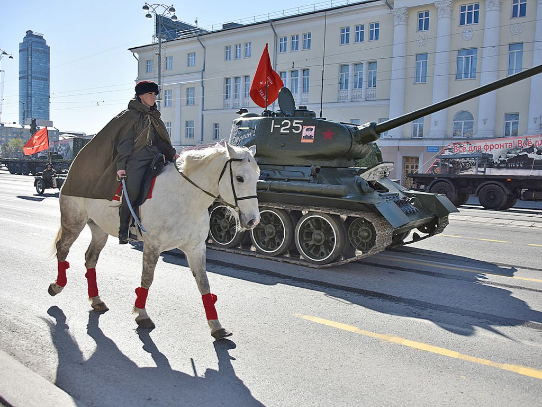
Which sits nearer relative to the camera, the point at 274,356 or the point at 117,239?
the point at 274,356

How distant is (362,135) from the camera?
9.73 meters

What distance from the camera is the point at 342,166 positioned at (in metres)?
9.81

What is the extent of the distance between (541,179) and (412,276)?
49.2 ft

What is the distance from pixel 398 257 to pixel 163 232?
566cm

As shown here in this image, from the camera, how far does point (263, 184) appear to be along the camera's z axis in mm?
9251

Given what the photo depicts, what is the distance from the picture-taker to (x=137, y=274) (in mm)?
7376

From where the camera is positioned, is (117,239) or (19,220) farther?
(19,220)

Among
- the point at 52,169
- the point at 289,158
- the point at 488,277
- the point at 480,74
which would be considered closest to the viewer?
the point at 488,277

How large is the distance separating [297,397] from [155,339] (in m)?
1.72

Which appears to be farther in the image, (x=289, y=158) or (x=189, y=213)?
(x=289, y=158)

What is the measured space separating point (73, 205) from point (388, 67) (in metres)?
31.2

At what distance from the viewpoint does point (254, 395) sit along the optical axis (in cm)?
375

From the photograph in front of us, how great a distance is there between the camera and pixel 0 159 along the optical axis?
163ft

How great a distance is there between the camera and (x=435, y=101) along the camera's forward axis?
31.1 m

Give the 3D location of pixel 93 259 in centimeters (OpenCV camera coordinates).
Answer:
(-205, 65, 567)

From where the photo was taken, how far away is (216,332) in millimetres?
4725

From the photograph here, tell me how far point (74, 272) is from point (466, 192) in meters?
18.6

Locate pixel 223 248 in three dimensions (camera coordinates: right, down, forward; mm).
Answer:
(-926, 875, 9488)

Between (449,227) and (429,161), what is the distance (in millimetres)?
19482

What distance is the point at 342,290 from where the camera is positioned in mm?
6804

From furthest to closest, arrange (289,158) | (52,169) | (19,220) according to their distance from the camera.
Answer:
1. (52,169)
2. (19,220)
3. (289,158)

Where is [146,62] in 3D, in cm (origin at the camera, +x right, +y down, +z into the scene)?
(-1266, -1433, 5009)
